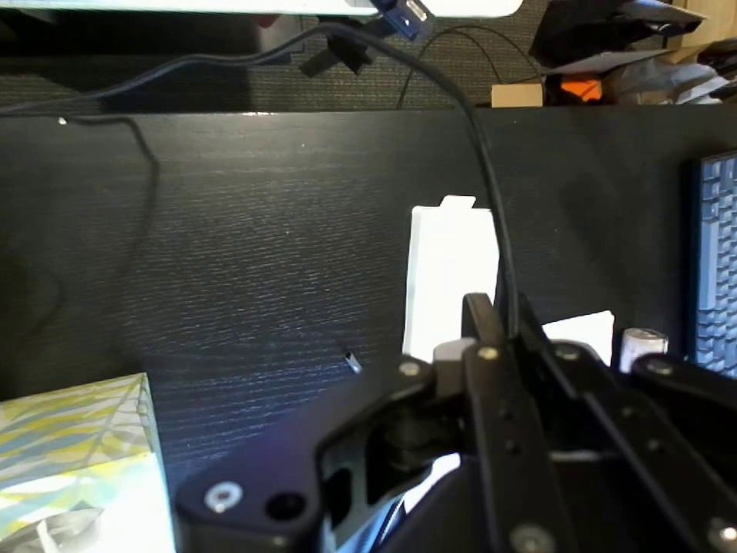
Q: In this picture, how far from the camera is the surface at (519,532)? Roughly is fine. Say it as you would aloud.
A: seven centimetres
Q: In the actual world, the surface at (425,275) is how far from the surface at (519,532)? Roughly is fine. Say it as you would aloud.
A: forty-eight centimetres
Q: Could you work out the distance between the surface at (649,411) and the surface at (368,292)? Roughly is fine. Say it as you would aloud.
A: forty-three centimetres
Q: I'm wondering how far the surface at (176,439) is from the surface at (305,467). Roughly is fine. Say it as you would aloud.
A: forty-three centimetres
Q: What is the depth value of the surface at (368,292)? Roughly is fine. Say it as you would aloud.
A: fifty-three centimetres
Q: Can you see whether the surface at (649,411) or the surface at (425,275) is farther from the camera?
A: the surface at (425,275)
